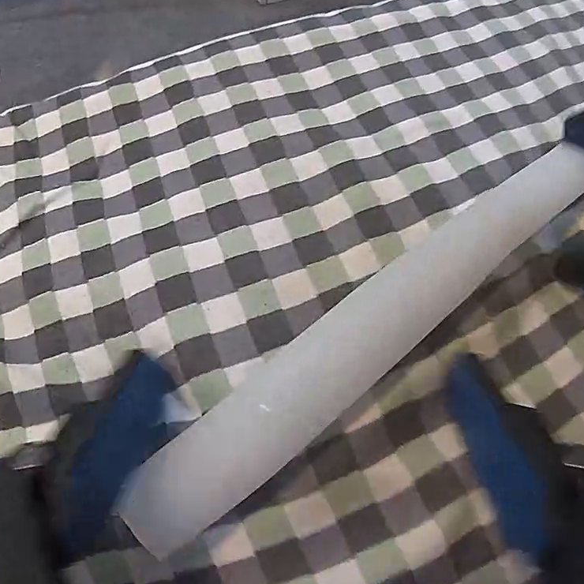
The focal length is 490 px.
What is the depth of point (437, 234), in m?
0.132
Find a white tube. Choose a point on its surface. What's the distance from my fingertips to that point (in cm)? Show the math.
Where the fingertips would meet: at (304, 361), depth: about 13.1 cm
White tube: at (267, 422), depth: about 10.2 cm
Ahead = object depth - fingertip depth = 10.2 - 13.1 = -2.9 cm
Right of the fingertips: about -0.8 cm
Down from the fingertips: about 0.7 cm
Total distance = sqrt(ahead^2 + right^2 + down^2) = sqrt((-2.9)^2 + (-0.8)^2 + 0.7^2) = 3.1 cm
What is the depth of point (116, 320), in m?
0.122
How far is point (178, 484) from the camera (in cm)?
9.3
